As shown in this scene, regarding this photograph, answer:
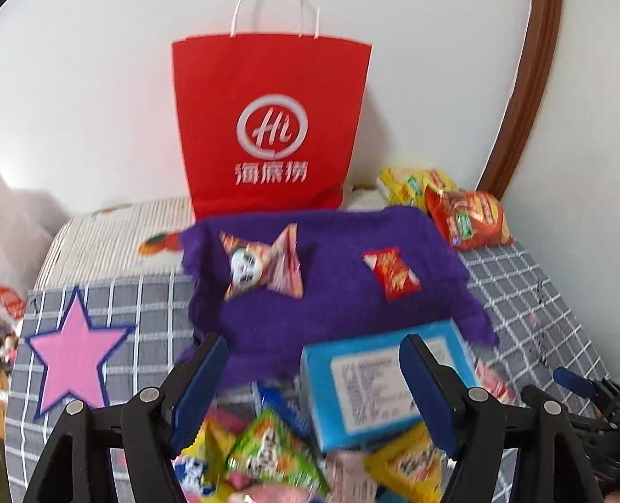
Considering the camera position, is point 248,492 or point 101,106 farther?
point 101,106

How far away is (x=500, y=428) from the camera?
0.05 m

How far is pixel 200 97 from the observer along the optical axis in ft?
0.87

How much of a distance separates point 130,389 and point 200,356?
0.22 m

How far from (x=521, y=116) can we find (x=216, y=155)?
0.68 meters

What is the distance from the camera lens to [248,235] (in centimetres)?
37.2

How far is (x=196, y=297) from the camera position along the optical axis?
0.27 m

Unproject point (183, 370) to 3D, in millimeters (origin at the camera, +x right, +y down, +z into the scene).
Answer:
(-42, 38, 80)

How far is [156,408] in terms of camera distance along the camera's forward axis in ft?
0.20

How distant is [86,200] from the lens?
1.300 ft

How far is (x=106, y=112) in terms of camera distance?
316mm

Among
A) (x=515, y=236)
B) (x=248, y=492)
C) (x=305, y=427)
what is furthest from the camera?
(x=515, y=236)

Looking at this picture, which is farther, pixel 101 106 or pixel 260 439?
pixel 101 106

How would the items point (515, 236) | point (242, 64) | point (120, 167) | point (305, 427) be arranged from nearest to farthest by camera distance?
point (305, 427)
point (242, 64)
point (120, 167)
point (515, 236)

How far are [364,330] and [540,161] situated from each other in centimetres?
60.9

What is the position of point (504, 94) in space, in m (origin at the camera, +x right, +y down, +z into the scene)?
(0.458, -0.380, 0.472)

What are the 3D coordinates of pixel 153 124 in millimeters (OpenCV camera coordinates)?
(-245, -203, 362)

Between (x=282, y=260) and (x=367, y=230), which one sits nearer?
(x=282, y=260)

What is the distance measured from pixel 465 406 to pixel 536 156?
2.363 ft

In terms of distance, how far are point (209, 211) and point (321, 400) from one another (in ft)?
0.97

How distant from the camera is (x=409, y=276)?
35.3 cm

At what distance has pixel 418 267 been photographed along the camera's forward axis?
1.253 ft

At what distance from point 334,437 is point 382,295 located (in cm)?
19.8
